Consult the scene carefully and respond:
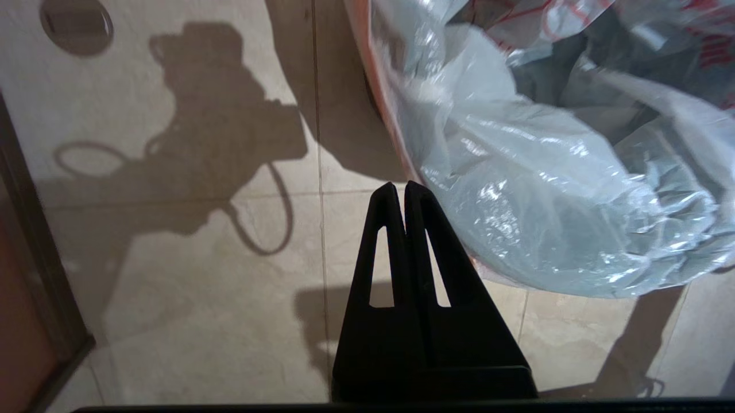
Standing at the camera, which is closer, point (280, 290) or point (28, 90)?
point (28, 90)

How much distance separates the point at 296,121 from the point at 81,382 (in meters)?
0.45

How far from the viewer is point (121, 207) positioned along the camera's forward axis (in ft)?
1.37

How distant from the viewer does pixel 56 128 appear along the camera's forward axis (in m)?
0.38

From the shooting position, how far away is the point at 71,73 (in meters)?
0.36

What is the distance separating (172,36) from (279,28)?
0.11 m

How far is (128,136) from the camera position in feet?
1.29

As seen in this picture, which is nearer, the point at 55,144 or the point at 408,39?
the point at 408,39

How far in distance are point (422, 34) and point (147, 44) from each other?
0.34m

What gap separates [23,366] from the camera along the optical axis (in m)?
0.38

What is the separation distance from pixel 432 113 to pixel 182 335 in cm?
47.9

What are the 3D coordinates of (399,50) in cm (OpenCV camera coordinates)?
(1.2, -6.1, 14.0)

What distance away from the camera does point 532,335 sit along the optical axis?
600 mm

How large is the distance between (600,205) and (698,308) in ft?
2.19

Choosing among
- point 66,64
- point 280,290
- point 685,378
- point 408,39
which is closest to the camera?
point 408,39

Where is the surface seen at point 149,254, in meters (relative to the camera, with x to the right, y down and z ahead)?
(-0.260, 0.053, 0.443)

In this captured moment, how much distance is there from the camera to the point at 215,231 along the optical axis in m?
0.45

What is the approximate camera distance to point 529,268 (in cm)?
19.2

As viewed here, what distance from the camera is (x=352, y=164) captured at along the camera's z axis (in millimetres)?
447

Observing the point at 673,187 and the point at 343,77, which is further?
the point at 343,77

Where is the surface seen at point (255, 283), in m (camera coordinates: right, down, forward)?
(-0.144, 0.093, 0.481)

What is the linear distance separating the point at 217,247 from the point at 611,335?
2.138 ft

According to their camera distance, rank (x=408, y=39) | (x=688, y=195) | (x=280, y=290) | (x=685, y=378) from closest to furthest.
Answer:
(x=408, y=39)
(x=688, y=195)
(x=280, y=290)
(x=685, y=378)
